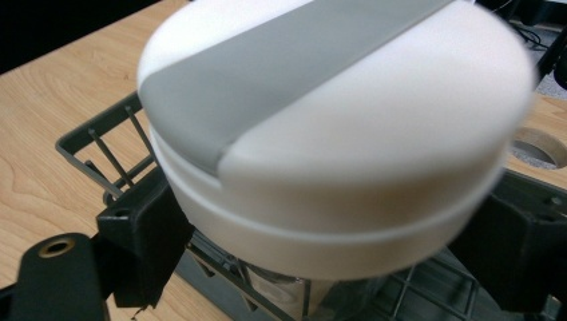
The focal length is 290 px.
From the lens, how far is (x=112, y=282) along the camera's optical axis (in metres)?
0.065

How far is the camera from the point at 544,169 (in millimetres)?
236

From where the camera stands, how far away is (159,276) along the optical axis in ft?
0.238

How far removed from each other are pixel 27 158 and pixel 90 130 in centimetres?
19.5

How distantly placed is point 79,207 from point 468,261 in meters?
0.257

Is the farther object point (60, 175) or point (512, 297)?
point (60, 175)

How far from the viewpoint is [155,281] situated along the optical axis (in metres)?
0.071

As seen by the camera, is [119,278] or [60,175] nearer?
[119,278]

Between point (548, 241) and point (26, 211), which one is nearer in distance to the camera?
point (548, 241)

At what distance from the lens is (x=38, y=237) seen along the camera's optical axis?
0.211m

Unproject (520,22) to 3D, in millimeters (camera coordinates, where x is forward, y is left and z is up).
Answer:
(1548, -1281, 748)

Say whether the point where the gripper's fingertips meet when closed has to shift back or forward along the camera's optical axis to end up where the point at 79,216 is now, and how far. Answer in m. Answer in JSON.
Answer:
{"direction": "forward", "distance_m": 0.109}

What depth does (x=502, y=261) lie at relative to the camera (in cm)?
6.6

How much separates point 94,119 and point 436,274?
0.212 m

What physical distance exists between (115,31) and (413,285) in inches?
19.15

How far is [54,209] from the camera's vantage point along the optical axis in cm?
22.6

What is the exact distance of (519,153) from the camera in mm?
255

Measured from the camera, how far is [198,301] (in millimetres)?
179

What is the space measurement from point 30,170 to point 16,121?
85mm

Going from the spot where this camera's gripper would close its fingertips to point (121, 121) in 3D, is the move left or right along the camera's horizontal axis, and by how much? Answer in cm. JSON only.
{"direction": "left", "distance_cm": 8.9}

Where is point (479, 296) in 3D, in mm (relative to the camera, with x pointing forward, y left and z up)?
(174, -119, -82)

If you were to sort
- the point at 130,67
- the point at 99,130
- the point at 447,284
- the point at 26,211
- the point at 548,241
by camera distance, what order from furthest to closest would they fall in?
the point at 130,67
the point at 26,211
the point at 447,284
the point at 99,130
the point at 548,241

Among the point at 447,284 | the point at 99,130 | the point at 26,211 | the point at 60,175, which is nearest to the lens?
the point at 99,130

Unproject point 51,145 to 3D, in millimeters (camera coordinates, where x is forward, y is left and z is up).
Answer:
(273, 219, 15)

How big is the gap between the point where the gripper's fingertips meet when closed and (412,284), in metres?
0.119

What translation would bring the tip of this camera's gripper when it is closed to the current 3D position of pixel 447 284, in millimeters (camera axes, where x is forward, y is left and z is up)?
(67, -94, -68)

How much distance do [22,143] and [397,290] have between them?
348 mm
